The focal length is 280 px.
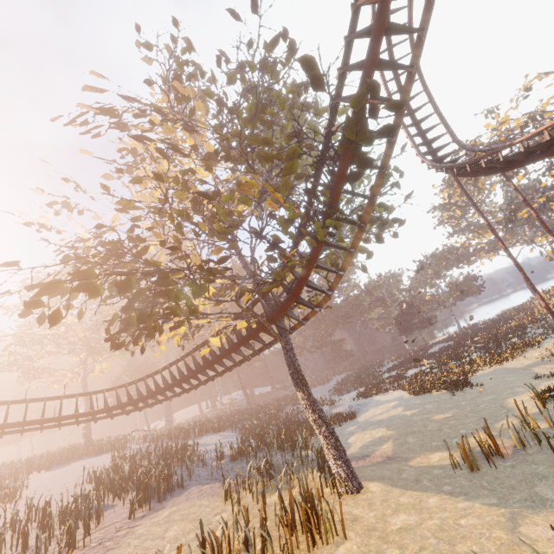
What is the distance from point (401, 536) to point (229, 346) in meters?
9.61

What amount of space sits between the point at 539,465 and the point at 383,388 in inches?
787

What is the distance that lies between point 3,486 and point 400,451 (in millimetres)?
26124

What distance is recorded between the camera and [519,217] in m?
59.7

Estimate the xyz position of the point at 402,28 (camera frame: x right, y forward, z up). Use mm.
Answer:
(3492, 7680, 6876)

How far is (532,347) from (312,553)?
24.5 m

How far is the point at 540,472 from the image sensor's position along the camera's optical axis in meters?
8.39

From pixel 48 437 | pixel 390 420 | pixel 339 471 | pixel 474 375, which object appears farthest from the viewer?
pixel 48 437

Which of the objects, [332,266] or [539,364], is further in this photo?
[539,364]

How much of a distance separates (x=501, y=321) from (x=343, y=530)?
51537mm

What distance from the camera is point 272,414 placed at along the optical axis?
3684 cm

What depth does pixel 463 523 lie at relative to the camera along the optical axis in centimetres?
715

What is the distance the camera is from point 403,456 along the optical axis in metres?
12.5

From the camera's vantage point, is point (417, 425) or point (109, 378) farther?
point (109, 378)

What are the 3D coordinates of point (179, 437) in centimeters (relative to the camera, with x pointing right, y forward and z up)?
(-1109, 3153, -1828)

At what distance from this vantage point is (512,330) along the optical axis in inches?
1204

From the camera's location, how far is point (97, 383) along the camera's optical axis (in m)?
57.8

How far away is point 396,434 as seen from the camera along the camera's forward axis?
1533 centimetres

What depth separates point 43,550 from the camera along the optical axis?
377 inches

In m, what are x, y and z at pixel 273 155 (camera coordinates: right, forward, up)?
(-0.11, 7.60, 3.34)

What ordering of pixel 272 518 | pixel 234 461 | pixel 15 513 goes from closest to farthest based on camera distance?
pixel 272 518, pixel 15 513, pixel 234 461

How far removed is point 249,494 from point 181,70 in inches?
651
